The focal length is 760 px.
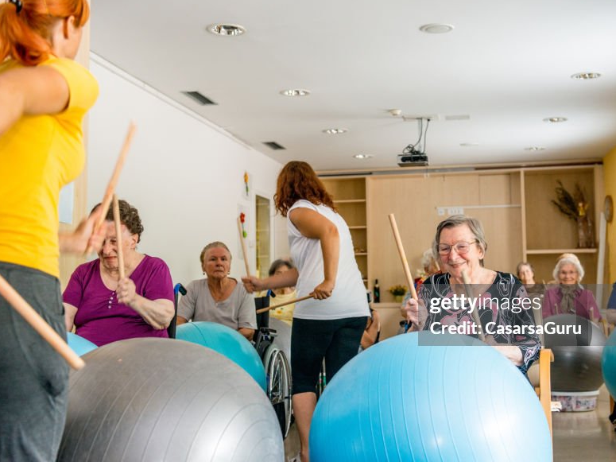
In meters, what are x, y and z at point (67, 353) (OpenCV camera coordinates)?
(-0.36, 0.18, 1.16)

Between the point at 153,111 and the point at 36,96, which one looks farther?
the point at 153,111

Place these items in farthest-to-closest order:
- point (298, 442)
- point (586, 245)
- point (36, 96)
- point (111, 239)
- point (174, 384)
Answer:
point (586, 245)
point (298, 442)
point (111, 239)
point (174, 384)
point (36, 96)

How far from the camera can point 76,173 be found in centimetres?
138

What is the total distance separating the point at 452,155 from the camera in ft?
31.1

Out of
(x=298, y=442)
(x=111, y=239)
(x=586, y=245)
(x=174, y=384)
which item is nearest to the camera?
(x=174, y=384)

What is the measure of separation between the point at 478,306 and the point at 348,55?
3096mm

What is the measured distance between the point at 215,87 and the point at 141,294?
3.55m

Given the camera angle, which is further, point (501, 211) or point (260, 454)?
point (501, 211)

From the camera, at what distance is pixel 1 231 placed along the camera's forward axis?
123 cm

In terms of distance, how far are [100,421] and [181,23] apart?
11.6 feet

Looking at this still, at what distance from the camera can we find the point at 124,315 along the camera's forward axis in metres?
3.09

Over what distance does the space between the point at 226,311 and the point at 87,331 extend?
180 centimetres

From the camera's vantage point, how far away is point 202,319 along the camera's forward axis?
4915 mm

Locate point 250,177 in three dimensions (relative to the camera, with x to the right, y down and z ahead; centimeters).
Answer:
(-65, -61, 873)

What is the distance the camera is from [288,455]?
398 centimetres

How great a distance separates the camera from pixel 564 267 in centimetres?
616

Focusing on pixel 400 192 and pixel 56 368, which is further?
pixel 400 192

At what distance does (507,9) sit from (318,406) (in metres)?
3.08

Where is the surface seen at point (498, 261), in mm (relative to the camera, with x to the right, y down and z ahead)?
(2630, 417, 10414)

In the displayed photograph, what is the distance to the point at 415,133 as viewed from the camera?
805cm

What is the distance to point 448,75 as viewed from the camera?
232 inches

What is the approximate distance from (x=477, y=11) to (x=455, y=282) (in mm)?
2369
